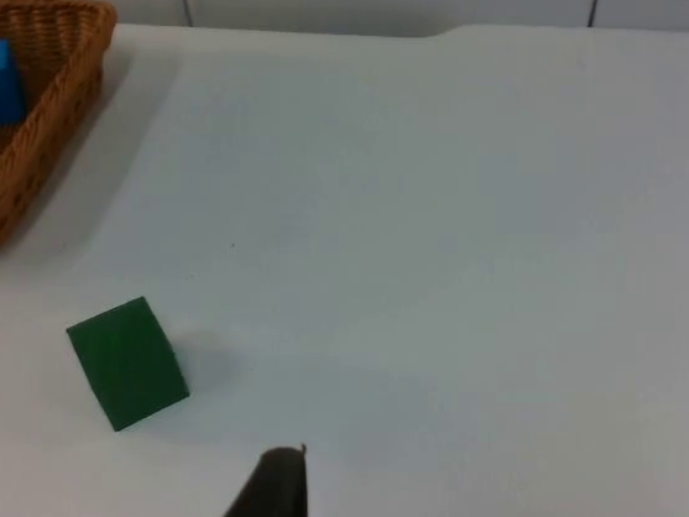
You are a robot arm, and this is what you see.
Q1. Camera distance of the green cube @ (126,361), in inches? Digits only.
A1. 16.9

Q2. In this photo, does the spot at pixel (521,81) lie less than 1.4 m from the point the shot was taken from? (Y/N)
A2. Y

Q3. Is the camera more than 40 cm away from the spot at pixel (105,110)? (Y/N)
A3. Y

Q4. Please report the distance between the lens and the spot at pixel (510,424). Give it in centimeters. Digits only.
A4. 44.1

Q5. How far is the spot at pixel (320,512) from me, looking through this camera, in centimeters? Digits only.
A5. 40.9

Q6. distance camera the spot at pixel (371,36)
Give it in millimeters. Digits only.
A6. 741

